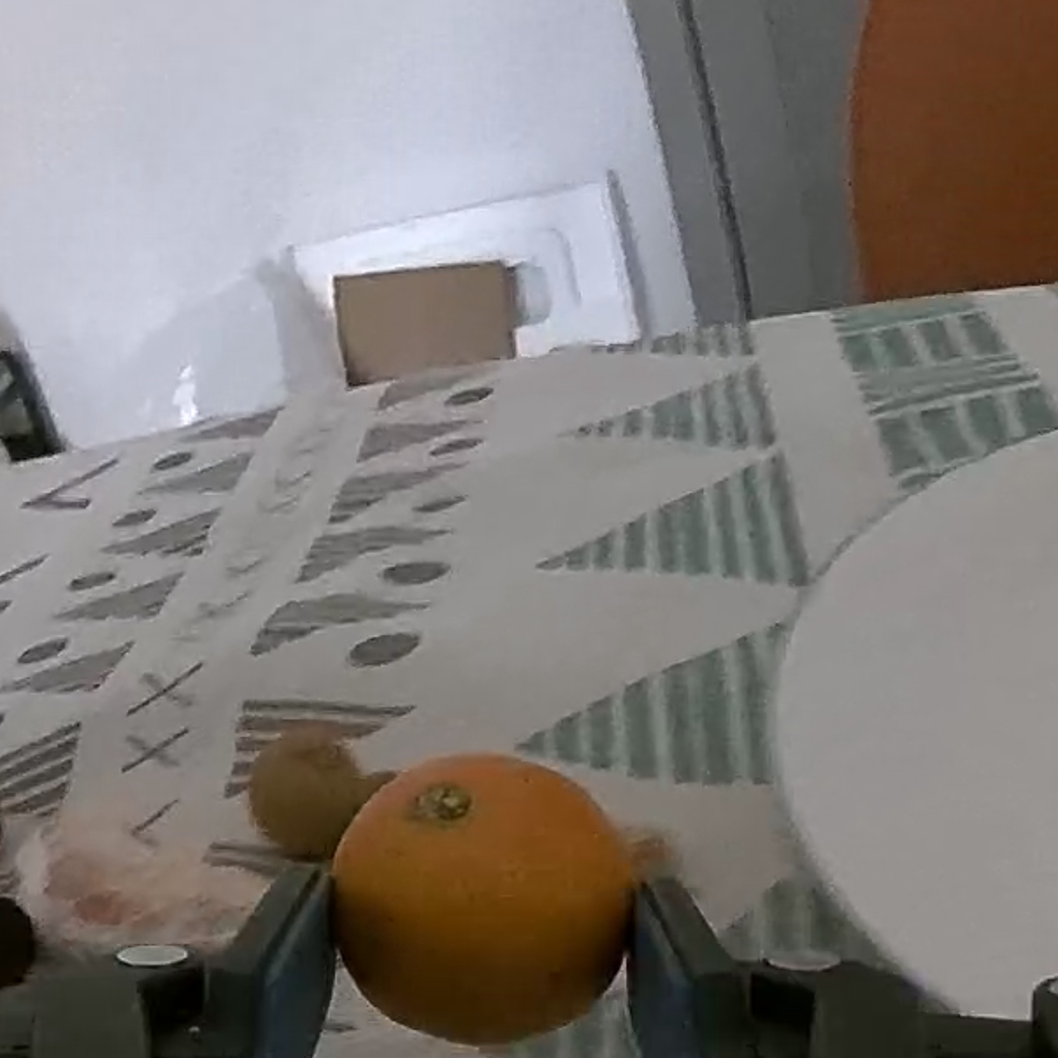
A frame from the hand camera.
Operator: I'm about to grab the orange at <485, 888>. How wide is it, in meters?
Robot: 0.029m wide.
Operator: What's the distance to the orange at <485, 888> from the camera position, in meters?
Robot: The orange at <485, 888> sits about 0.121m away.
